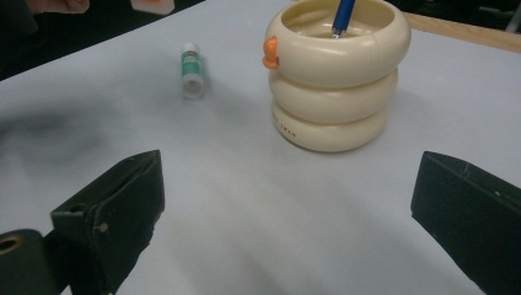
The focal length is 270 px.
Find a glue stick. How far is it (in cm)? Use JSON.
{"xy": [191, 58], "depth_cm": 32.6}
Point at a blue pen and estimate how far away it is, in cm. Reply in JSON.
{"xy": [337, 26], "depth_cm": 20.7}
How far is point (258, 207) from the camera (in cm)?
20.1
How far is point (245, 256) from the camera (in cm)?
17.7
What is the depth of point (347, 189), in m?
0.20
